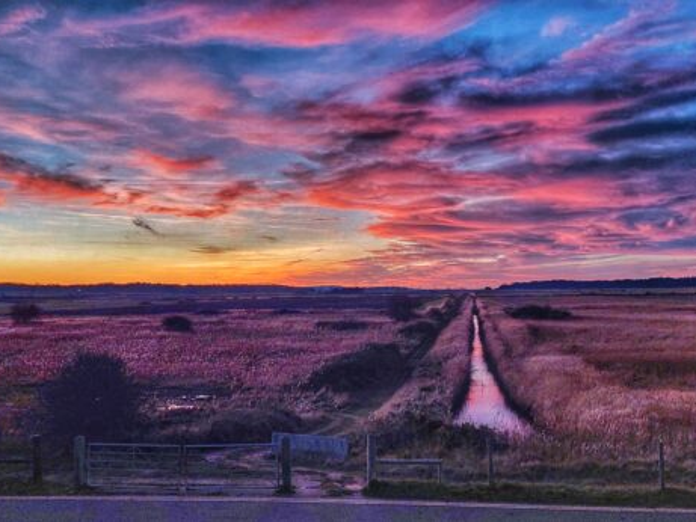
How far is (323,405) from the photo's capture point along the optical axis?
3510 centimetres

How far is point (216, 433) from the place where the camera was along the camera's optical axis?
26.7m

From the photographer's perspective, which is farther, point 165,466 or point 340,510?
point 165,466

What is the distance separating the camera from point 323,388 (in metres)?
39.2

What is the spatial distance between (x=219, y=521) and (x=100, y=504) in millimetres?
2831

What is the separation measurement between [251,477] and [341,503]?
4281 millimetres

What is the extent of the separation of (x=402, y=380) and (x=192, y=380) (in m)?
11.8

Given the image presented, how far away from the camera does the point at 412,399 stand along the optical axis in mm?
35999

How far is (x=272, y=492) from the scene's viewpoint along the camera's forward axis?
17.0 m

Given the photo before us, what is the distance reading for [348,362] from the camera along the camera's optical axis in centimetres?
4763

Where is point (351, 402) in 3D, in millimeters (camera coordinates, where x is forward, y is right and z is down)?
(37614, 121, 6436)

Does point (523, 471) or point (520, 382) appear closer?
point (523, 471)

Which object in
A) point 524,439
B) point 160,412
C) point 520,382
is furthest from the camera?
point 520,382

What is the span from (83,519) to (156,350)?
4728 centimetres

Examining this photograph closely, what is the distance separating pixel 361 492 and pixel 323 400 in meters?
19.2

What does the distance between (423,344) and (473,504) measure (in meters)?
54.4

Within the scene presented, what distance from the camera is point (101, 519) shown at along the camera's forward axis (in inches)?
574

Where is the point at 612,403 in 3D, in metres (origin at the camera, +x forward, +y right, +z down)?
(33.26, 10.40, 5.64)

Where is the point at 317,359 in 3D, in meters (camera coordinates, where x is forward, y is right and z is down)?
(51.89, -1.92, 6.24)

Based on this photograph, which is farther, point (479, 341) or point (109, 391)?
point (479, 341)

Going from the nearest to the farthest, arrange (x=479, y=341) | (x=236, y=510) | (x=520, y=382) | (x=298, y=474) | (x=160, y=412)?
(x=236, y=510) → (x=298, y=474) → (x=160, y=412) → (x=520, y=382) → (x=479, y=341)

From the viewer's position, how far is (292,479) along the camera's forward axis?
1899 centimetres

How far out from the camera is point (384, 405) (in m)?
36.5
